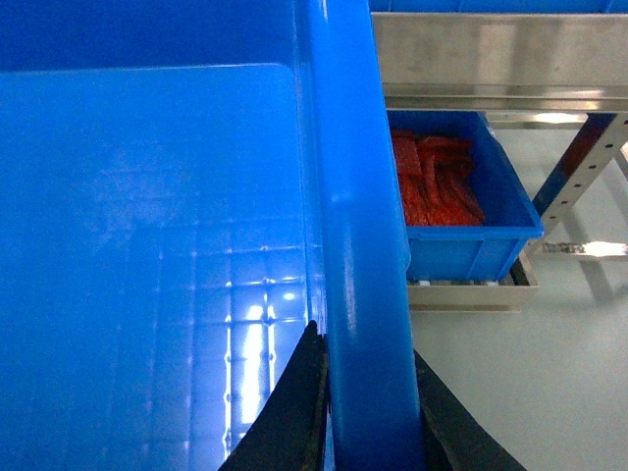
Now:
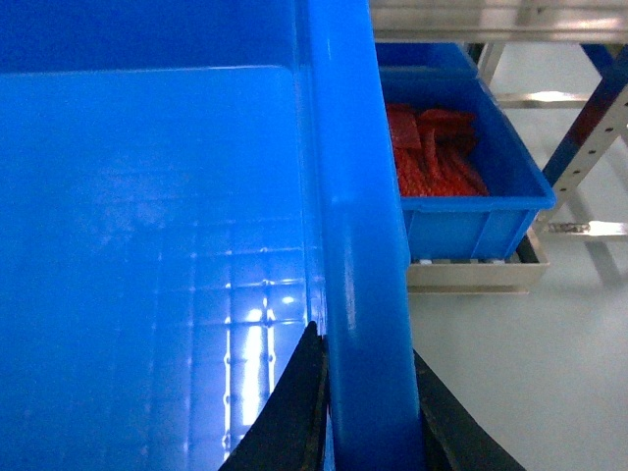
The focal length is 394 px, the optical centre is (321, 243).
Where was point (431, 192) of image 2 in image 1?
[430, 218]
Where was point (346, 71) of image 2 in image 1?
moved
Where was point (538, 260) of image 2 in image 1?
[529, 283]
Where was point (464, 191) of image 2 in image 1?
[462, 216]
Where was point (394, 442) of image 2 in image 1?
on the gripper
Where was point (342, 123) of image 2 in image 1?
moved
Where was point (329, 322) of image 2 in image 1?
on the gripper
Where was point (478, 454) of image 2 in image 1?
on the gripper
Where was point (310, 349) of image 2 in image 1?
on the gripper
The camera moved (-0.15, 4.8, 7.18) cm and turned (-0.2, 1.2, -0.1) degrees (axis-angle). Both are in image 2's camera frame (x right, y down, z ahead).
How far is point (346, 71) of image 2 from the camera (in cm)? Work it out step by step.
Same point in image 1: it moved, so can't triangulate
Estimated depth ≈ 9.4 cm
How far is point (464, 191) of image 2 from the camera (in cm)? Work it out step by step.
Same point in image 1: (462, 216)
Lens distortion: small
With the camera's turn undone = (462, 216) rotated by (0.2, -1.2, 0.1) degrees = (453, 215)
Disparity in y = 215 - 191 = 24 px
Pixels from centre = 215 - 243 = -28 px
Depth = (focal length · move down - pixels from centre · move ahead) / disparity = (394 · 4.8 - (-28) · 7.18) / 24 = (1891.2 - (-201.04)) / 24 = 2092.24 / 24 = 87.2 cm
